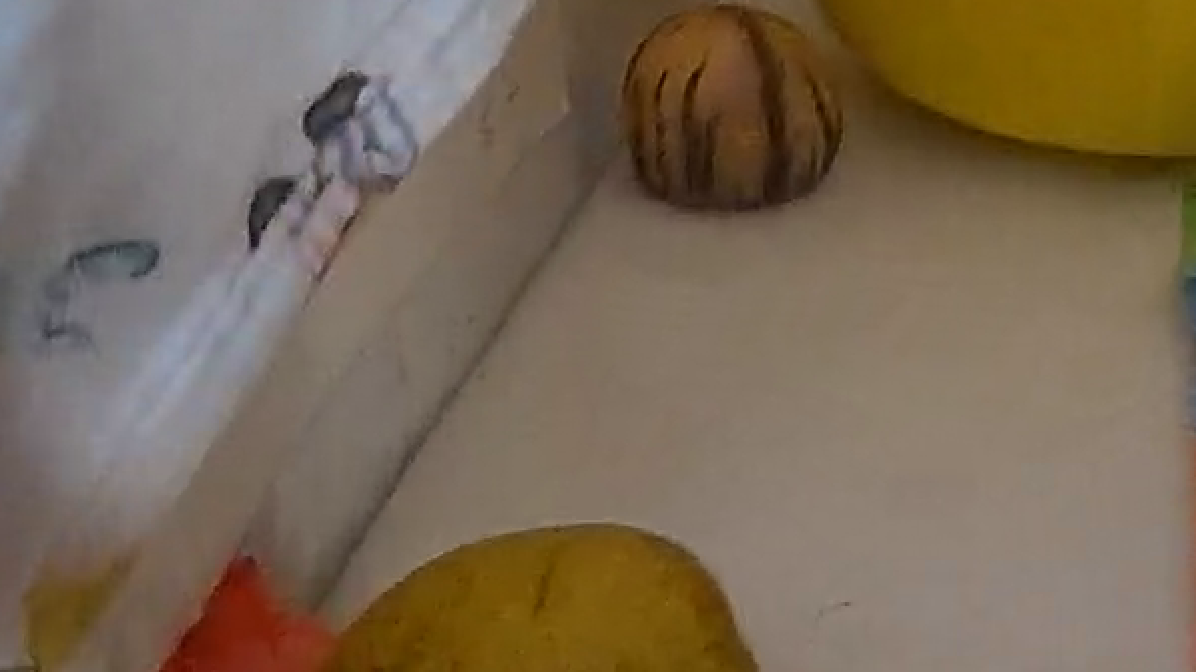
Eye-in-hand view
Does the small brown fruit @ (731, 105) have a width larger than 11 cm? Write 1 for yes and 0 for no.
0
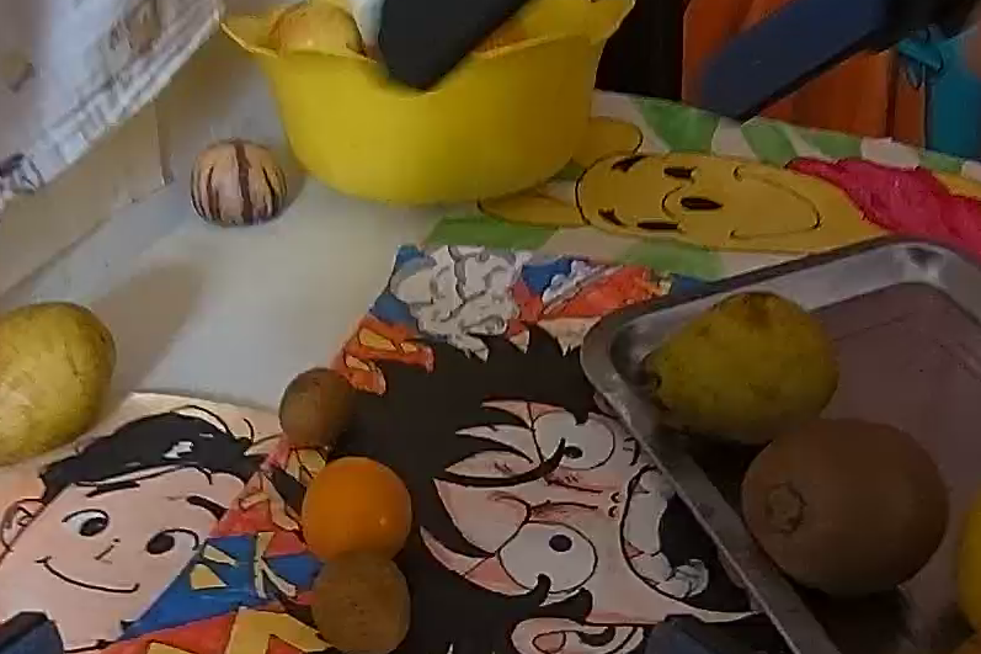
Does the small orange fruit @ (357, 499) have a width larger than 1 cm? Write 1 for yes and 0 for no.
1
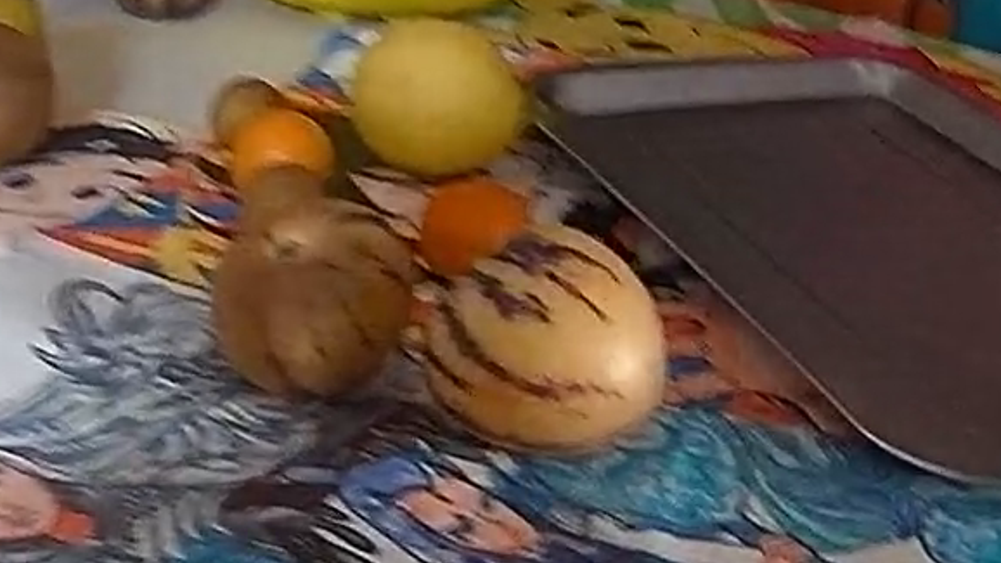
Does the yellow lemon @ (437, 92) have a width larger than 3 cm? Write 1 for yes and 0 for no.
1
